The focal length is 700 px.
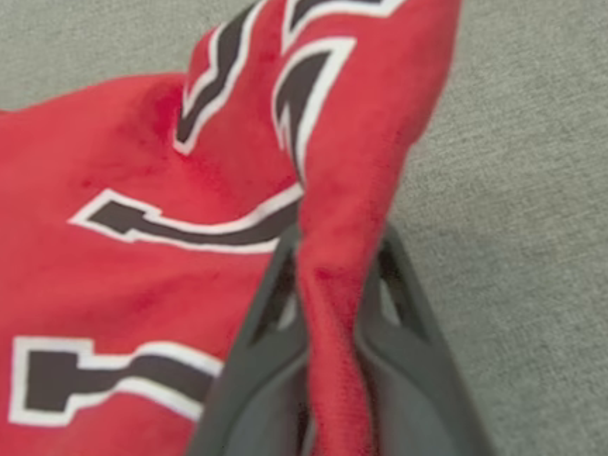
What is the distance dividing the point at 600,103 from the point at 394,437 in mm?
144

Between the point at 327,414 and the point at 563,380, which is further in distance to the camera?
the point at 563,380

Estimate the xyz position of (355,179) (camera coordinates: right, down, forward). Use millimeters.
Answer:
(6, -6, 84)

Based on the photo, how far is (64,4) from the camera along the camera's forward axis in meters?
0.293

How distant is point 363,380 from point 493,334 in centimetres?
8.6

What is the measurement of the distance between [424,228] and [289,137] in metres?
0.088

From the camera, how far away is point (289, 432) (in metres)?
0.071

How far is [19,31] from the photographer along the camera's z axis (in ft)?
0.945

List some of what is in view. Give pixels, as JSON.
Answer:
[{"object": "red cloth", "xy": [47, 273]}]

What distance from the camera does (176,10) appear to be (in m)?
0.263

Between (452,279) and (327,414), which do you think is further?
(452,279)

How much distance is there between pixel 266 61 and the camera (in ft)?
0.346

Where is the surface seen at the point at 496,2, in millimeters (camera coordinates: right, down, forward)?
(62, -72, 217)

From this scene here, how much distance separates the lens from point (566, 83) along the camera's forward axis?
0.189m

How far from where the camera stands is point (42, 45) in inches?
10.78

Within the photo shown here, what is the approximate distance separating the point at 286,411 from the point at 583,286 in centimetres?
10.5

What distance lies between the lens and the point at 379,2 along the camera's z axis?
92mm
